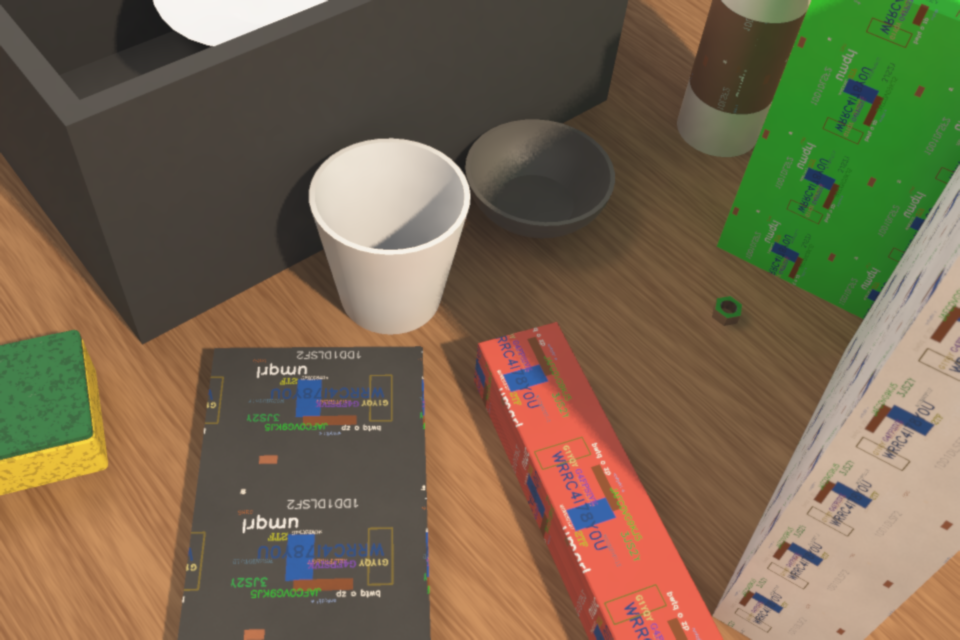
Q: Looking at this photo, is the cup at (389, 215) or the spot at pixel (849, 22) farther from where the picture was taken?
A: The cup at (389, 215) is further.
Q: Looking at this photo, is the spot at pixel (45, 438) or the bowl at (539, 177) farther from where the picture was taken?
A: The bowl at (539, 177) is further.
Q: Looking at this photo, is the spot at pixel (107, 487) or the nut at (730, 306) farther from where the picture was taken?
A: The nut at (730, 306) is further.
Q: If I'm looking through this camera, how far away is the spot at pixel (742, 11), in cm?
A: 62.7 cm.
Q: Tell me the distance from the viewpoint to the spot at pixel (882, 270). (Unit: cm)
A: Somewhere near 60.0 cm.
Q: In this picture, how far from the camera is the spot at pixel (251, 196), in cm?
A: That's 56.3 cm.
